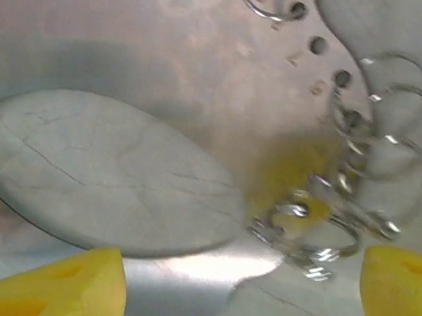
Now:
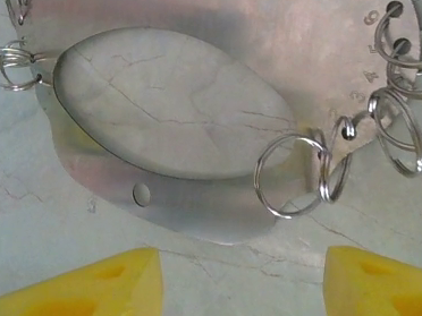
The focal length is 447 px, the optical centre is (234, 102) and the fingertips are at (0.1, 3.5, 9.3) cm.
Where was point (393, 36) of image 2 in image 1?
[343, 109]
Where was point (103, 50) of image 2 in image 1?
[16, 107]
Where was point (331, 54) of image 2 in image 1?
[277, 127]
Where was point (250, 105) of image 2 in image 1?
[182, 167]
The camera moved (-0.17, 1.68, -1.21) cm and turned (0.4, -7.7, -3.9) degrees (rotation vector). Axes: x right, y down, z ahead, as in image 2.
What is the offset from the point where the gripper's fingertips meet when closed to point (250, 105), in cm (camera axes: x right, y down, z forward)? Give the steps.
Match in image 1: (182, 167)
Lens distortion: small
Corrected for the turn = (182, 167) rotated by (-0.4, 7.7, 3.9) degrees = (238, 168)
Shift in y = 168 - 105 = 63 px
Pixels from centre = 168 - 102 = 66 px
Depth = (focal length · move down - pixels from centre · move ahead) / shift = (447 · 1.68 - 66 · (-1.21)) / 63 = (750.96 - (-79.86)) / 63 = 830.82 / 63 = 13.2 cm
Right of the camera = (x - centre x) · depth / focal length = (250 - 234) · 13.2 / 447 = 0.5 cm
Down from the camera = (y - centre y) · depth / focal length = (105 - 102) · 13.2 / 447 = 0.1 cm
Offset = (right, down, depth) - fingertips = (0.5, 0.1, 13.2) - (0.1, 3.5, 9.3) = (0.4, -3.4, 3.9) cm
Between the fingers? no
